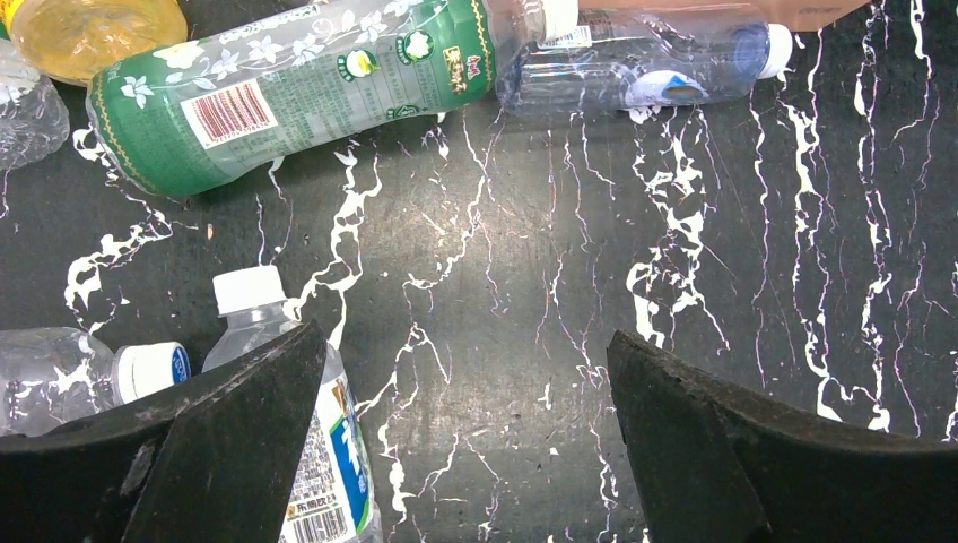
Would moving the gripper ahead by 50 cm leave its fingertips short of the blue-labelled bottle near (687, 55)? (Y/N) N
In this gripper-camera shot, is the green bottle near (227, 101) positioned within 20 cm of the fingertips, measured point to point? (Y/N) Y
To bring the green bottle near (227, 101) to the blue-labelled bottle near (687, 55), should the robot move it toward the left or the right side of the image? right
